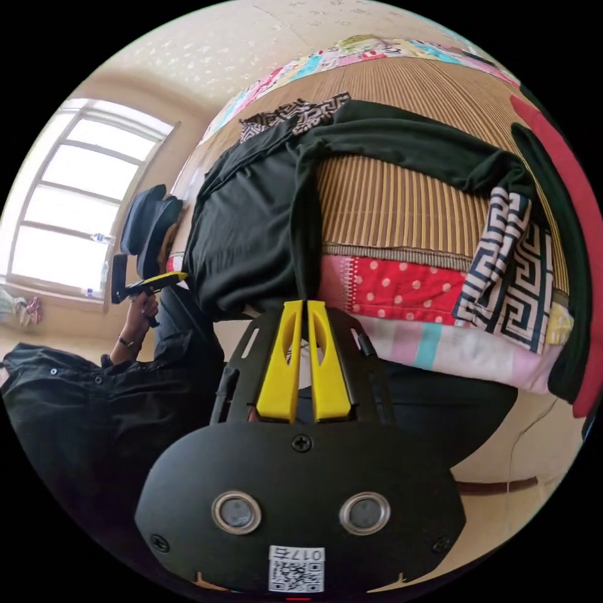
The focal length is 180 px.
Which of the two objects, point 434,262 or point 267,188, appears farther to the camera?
point 267,188

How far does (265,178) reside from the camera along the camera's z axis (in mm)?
325

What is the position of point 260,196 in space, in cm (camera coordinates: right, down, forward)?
(-8.8, -23.2, 31.8)

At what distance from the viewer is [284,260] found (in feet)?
0.924

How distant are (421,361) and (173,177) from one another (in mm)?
2484

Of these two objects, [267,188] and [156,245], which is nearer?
[267,188]

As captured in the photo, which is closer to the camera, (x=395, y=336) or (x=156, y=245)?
(x=395, y=336)

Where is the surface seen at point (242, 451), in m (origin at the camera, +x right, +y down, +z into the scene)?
(-0.019, 0.044, 0.042)

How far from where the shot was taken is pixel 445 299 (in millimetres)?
170

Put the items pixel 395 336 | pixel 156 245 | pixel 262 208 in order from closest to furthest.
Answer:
pixel 395 336 < pixel 262 208 < pixel 156 245

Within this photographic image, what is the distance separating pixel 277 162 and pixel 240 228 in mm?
173

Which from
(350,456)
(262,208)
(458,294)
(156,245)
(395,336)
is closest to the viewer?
(350,456)

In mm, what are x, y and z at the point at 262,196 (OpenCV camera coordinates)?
(-82, -232, 316)

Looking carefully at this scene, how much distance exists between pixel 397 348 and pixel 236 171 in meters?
0.550

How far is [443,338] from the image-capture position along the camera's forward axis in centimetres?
18.0

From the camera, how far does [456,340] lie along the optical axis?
0.553ft

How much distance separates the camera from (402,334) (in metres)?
0.213

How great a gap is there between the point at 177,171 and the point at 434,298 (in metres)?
2.474

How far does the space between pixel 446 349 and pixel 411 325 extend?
57mm

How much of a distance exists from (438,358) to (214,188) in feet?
2.210

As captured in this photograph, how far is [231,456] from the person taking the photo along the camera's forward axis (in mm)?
41

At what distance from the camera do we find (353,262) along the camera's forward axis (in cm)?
22.8

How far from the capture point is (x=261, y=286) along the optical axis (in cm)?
30.8
